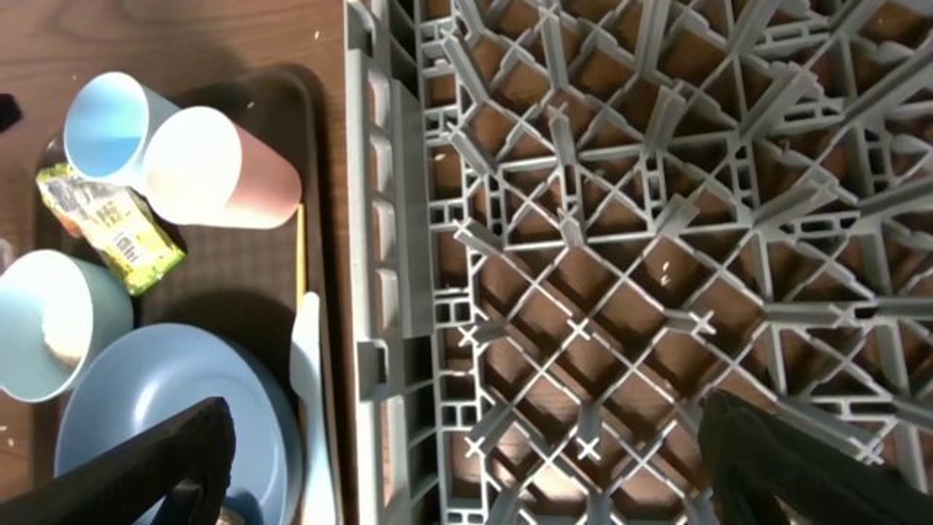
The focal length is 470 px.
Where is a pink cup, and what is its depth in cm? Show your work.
Pixel: (222, 183)
Edge pixels: (219, 225), (227, 117)
Size in the image = sqrt((227 - 219)^2 + (225 - 117)^2) = 108 px
Physical size: about 6.8 cm
Depth = focal length * physical size / size in the image = 470 * 6.8 / 108 = 29.6 cm
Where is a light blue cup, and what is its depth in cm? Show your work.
Pixel: (118, 111)
Edge pixels: (95, 180), (135, 81)
Size in the image = sqrt((135 - 95)^2 + (180 - 81)^2) = 107 px
Physical size: about 7.5 cm
Depth = focal length * physical size / size in the image = 470 * 7.5 / 107 = 32.9 cm
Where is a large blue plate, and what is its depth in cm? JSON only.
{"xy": [166, 366], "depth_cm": 37.1}
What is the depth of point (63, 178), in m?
0.393
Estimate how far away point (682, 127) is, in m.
0.293
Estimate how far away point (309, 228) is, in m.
0.364
